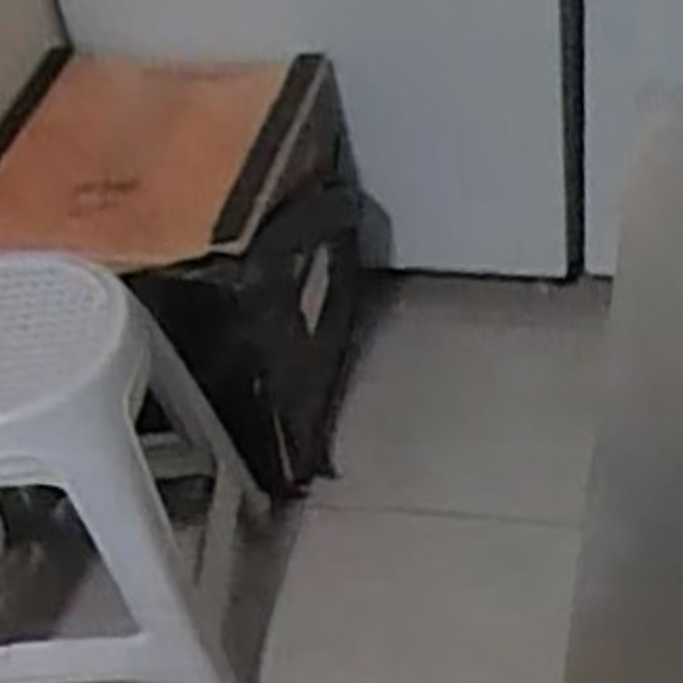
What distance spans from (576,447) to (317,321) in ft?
1.310

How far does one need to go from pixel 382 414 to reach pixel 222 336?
341mm

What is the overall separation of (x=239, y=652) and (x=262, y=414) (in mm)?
305

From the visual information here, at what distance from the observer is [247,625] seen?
67.62 inches

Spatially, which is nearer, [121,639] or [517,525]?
[121,639]

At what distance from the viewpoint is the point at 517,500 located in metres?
1.815

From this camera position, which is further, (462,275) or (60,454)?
(462,275)

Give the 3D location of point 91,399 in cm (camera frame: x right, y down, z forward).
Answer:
(-25.3, 6.0, 143.1)

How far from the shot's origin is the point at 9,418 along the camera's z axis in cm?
139.1

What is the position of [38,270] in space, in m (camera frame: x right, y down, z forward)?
(-0.320, -0.073, 1.519)

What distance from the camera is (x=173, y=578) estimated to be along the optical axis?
1.526m

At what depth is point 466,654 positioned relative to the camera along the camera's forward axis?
1636 millimetres

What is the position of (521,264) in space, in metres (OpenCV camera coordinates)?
(0.269, -0.115, 2.061)

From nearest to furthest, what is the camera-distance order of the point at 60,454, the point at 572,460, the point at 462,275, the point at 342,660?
1. the point at 60,454
2. the point at 342,660
3. the point at 572,460
4. the point at 462,275

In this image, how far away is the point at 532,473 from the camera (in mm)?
1839

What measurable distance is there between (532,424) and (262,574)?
1.440ft

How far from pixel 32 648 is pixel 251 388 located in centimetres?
42.3

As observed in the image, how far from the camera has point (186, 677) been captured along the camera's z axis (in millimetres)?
1551

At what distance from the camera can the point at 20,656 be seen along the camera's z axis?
152.2cm

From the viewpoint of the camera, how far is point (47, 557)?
190.7cm

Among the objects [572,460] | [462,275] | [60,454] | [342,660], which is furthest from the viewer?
[462,275]

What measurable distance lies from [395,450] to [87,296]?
0.570m

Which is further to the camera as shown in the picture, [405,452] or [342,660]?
[405,452]
